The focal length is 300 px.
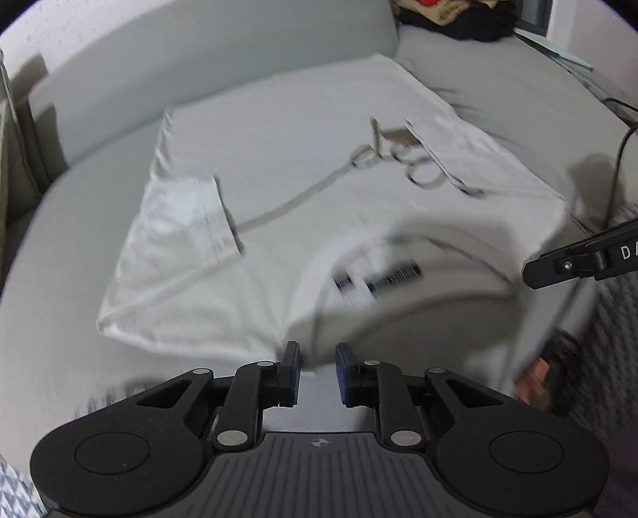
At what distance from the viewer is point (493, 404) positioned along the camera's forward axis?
0.070 meters

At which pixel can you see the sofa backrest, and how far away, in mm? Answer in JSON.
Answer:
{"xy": [199, 67], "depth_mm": 434}

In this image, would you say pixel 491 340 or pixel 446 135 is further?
pixel 446 135

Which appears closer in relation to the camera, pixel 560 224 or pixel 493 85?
pixel 560 224

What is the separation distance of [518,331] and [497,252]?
0.059 metres

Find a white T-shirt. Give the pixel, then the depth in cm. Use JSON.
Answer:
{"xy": [302, 132], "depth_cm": 33.3}

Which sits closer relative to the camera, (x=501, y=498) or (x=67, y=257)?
(x=501, y=498)

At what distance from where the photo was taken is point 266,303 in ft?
0.621

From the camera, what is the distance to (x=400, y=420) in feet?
0.214

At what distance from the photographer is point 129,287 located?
0.209m

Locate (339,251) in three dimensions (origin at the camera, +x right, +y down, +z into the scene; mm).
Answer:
(13, -18, 206)

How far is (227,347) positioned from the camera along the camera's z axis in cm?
17.1

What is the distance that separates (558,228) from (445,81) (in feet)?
1.121

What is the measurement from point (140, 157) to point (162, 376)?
36.8cm

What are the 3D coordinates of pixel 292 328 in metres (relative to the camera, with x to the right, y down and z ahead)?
(-0.017, 0.030, 0.175)

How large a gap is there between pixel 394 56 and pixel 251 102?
1.085ft

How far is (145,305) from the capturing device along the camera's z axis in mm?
198

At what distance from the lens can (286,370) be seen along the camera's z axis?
10.1 cm

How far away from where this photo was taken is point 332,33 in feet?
1.444
